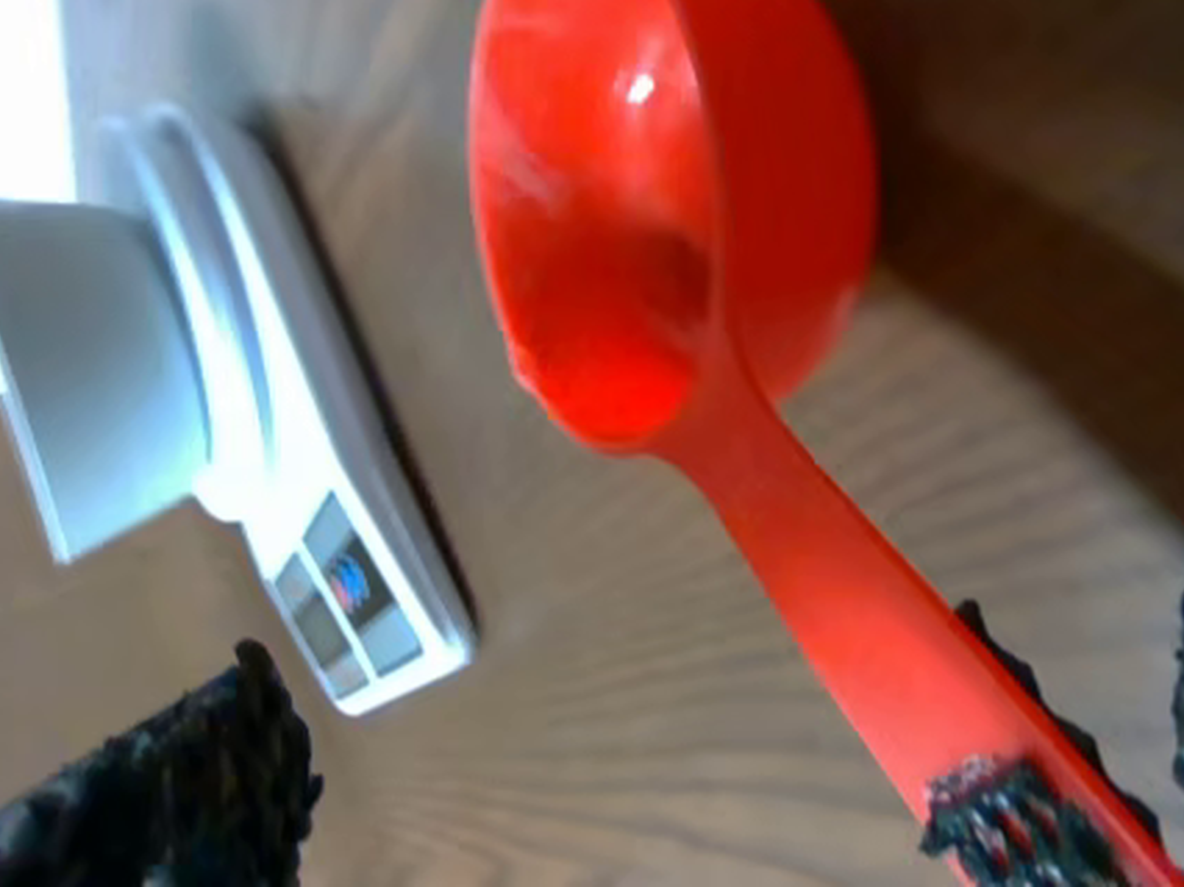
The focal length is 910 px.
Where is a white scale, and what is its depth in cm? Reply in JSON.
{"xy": [301, 479], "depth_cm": 28.2}
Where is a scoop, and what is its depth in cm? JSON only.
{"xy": [665, 123], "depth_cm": 11.7}
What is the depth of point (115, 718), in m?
0.909
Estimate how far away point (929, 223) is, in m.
0.111
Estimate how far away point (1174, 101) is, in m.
0.087
